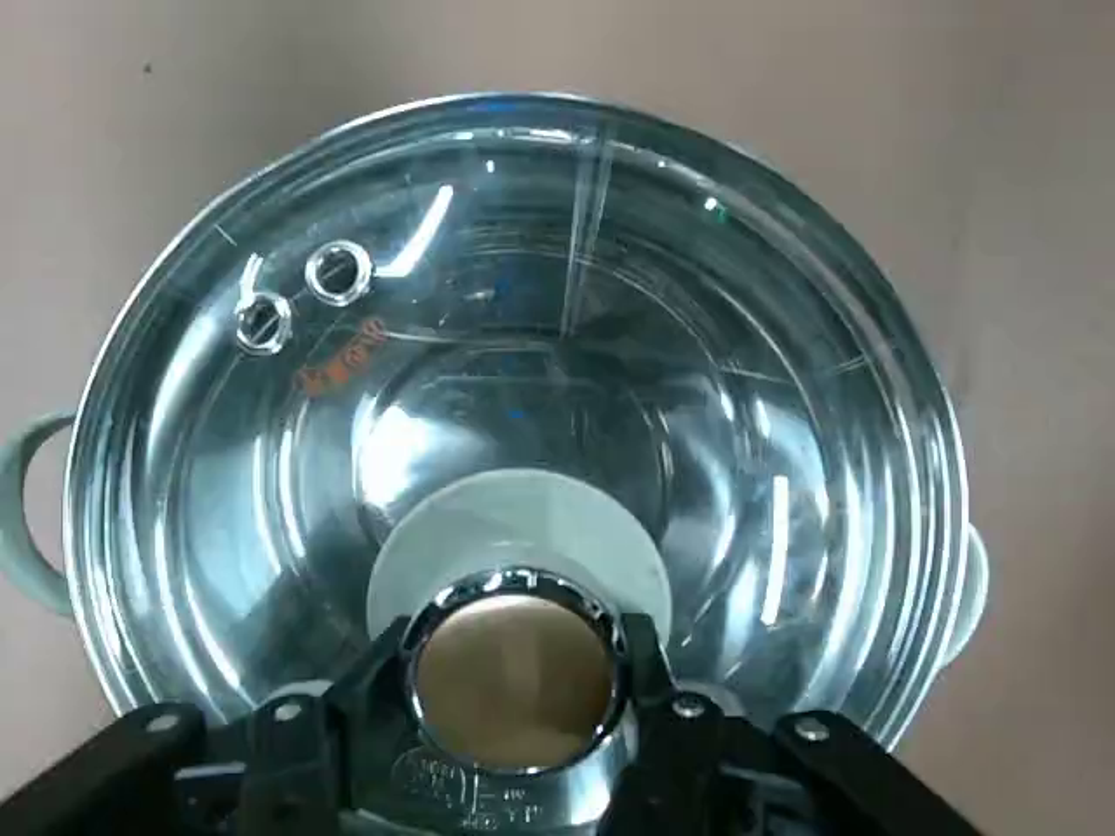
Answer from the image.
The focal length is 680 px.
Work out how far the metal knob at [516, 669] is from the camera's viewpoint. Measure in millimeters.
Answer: around 130 mm
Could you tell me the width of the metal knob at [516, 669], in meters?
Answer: around 0.038 m
